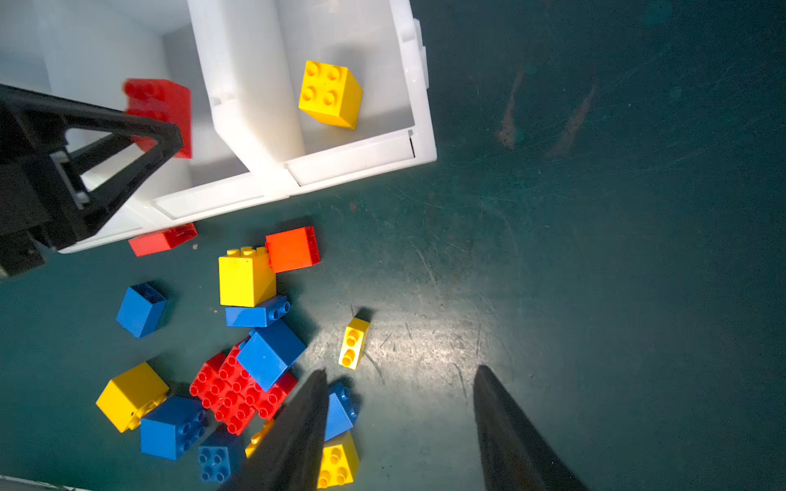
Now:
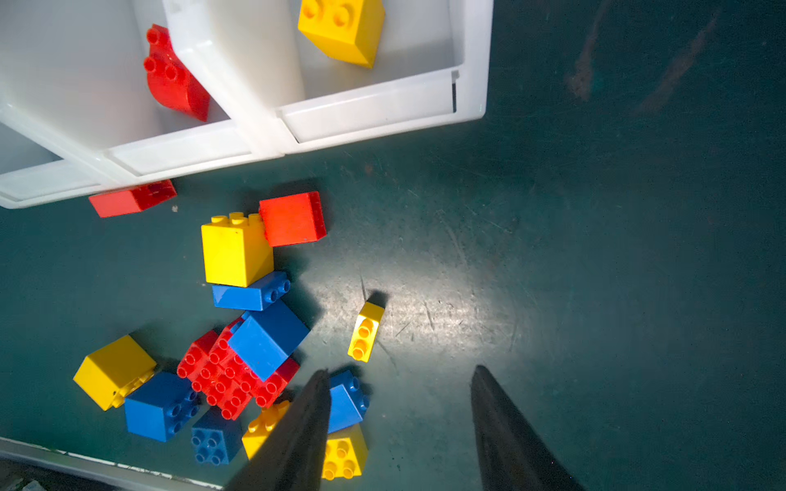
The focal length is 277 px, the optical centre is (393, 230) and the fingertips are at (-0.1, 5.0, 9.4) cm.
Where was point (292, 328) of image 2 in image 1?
[291, 343]
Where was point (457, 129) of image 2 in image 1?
[418, 171]
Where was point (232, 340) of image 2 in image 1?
[240, 355]
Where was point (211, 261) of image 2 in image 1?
[225, 286]
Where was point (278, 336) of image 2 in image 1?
[279, 349]
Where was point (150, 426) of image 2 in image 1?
[162, 445]
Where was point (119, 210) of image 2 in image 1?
[152, 249]
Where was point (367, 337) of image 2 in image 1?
[354, 346]
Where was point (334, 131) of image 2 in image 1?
[327, 176]
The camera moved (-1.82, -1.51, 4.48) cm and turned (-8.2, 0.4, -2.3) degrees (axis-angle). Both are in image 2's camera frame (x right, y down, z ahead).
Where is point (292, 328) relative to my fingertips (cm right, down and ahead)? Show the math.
Match in image 1: (291, 343)
Lens distortion: small
Corrected for the turn = (291, 343) rotated by (8.2, -0.4, 2.3) degrees = (290, 295)
Parallax in y = 295 - 328 = -33 px
Pixels from centre = 295 - 230 = 65 px
Depth = (focal length × move down - pixels from centre × move ahead) / parallax = (277 × (-1.51) - 65 × 4.48) / (-33) = (-418.27 - 291.2) / (-33) = -709.47 / (-33) = 21.5 cm
Right of the camera ≈ -7.9 cm
Down from the camera ≈ 7.2 cm
From the fingertips = (right, down, depth) - fingertips = (-7.9, 7.2, 21.5) - (-0.1, 5.0, 9.4) = (-7.8, 2.2, 12.1) cm
Would closing now pinch that exact spot? no
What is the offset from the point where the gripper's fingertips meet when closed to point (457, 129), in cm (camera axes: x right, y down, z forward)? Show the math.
Match in image 1: (418, 171)
Lens distortion: small
Corrected for the turn = (418, 171) rotated by (8.2, -0.4, 2.3) degrees = (420, 129)
Parallax in x = 420 - 457 = -37 px
Pixels from centre = 420 - 393 = 27 px
Depth = (focal length × move right - pixels from centre × move ahead) / parallax = (277 × (-1.82) - 27 × 4.48) / (-37) = (-504.14 - 120.96) / (-37) = -625.1 / (-37) = 16.9 cm
Right of the camera ≈ 3.9 cm
Down from the camera ≈ -5.8 cm
From the fingertips = (right, down, depth) - fingertips = (3.9, -5.8, 16.9) - (-0.1, 5.0, 9.4) = (4.0, -10.8, 7.5) cm
Would closing now pinch that exact spot? no
